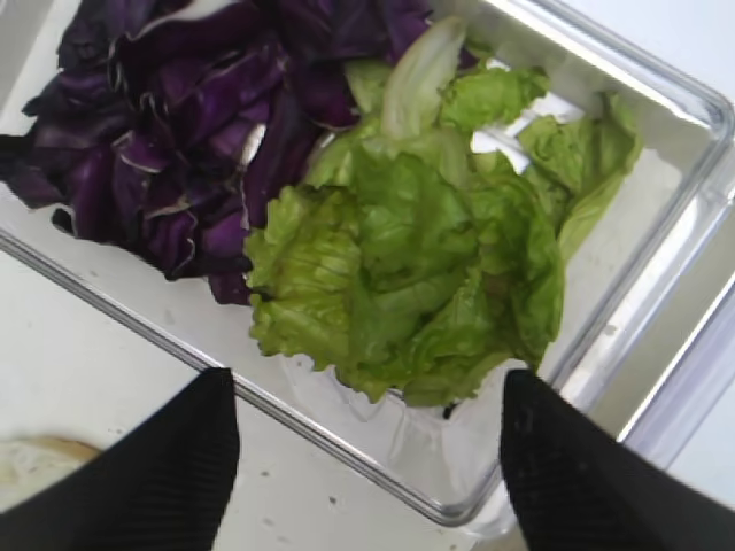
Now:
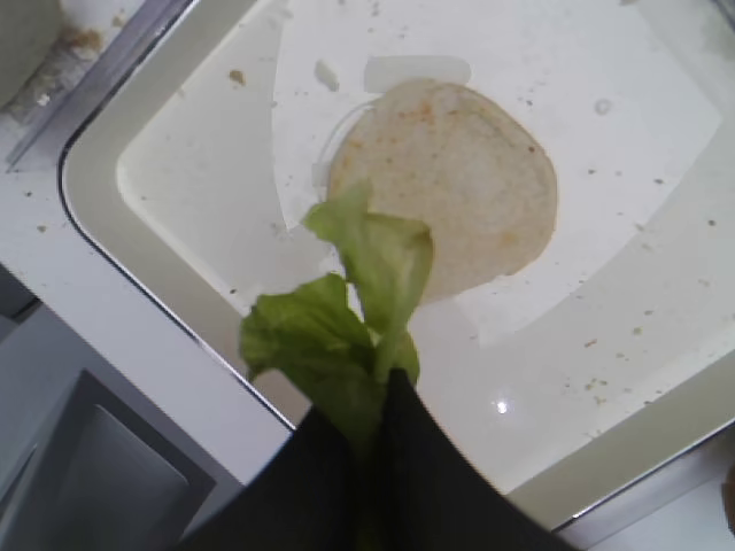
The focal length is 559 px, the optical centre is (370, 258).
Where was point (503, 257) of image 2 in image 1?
out of view
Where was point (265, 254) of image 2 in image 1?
out of view
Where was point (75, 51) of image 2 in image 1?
out of view
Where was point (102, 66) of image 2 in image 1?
out of view
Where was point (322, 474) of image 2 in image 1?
on the gripper
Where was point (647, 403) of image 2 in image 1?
out of view
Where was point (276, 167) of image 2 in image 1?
out of view
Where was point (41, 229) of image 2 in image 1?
out of view
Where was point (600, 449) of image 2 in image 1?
out of view
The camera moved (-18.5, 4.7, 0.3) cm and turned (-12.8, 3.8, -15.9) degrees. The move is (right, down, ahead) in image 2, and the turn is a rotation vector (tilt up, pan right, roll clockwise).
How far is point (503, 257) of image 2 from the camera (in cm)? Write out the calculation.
In image 1: out of view, so can't triangulate
Estimated depth: about 22.4 cm
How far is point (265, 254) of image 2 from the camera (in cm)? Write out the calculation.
In image 1: out of view, so can't triangulate
Estimated depth: about 24.7 cm
